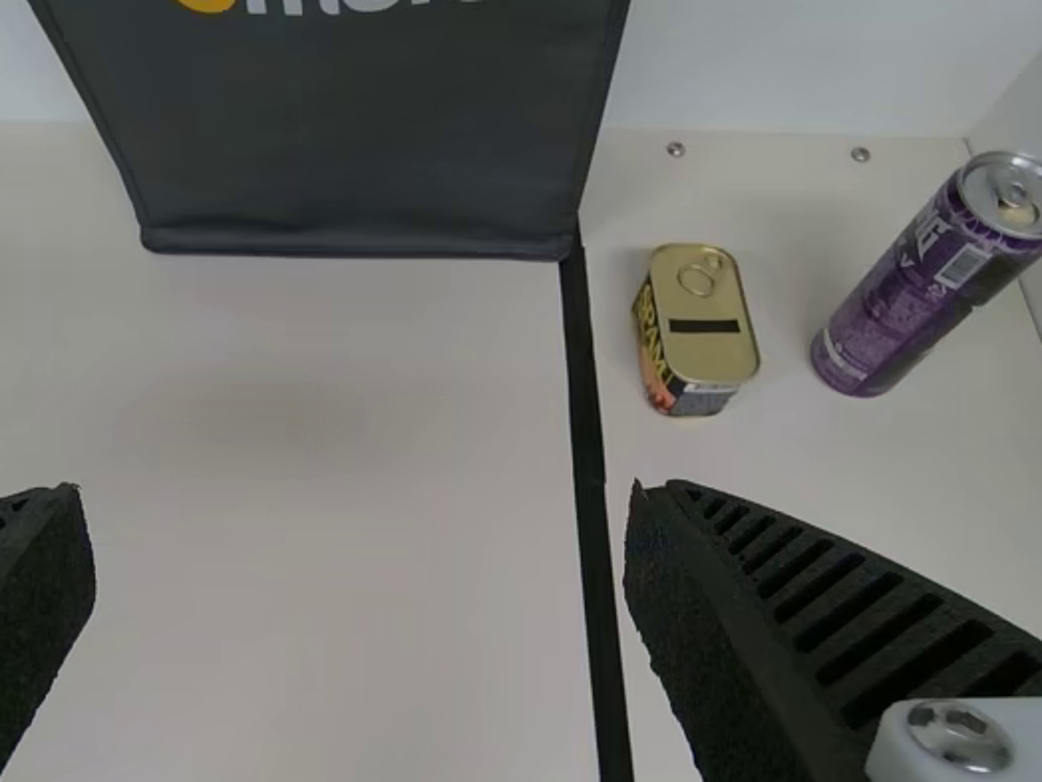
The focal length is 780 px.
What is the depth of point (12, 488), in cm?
46.7
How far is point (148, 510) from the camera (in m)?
0.460
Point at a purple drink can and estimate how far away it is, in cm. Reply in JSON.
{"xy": [981, 231], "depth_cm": 36.8}
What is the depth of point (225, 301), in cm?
52.3
